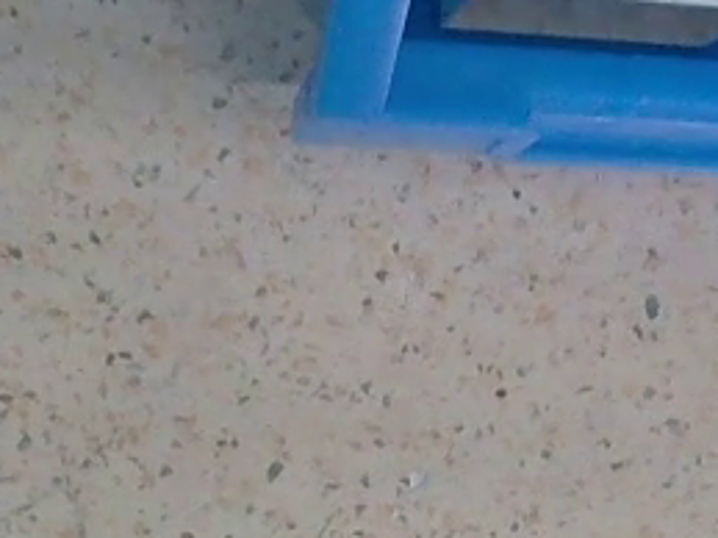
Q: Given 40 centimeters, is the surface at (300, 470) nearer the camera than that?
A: Yes
